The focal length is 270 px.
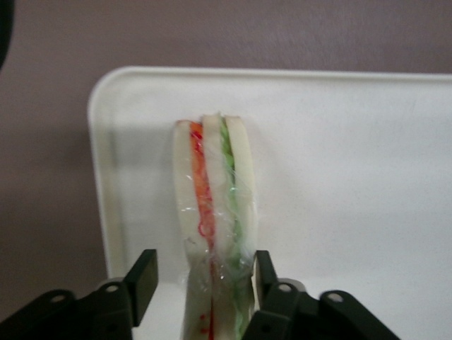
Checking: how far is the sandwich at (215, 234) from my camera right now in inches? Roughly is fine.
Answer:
6 inches
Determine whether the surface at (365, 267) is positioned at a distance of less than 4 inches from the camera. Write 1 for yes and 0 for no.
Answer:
0
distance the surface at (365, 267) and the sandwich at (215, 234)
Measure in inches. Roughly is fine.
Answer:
6 inches
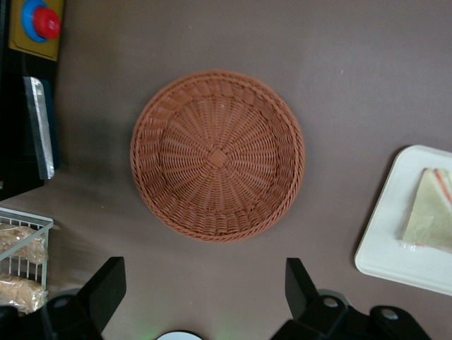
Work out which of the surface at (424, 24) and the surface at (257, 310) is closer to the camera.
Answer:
the surface at (424, 24)
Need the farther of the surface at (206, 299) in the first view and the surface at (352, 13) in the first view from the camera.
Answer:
the surface at (352, 13) in the first view
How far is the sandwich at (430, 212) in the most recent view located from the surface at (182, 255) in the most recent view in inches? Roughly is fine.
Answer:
19 inches
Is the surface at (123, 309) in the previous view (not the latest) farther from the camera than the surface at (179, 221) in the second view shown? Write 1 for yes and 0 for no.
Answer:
0
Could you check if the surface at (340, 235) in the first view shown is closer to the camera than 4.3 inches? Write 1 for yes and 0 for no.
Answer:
0
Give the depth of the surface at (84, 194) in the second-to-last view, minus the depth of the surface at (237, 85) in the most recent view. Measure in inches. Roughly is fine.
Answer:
-9 inches
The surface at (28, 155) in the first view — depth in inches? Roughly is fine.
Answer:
8 inches
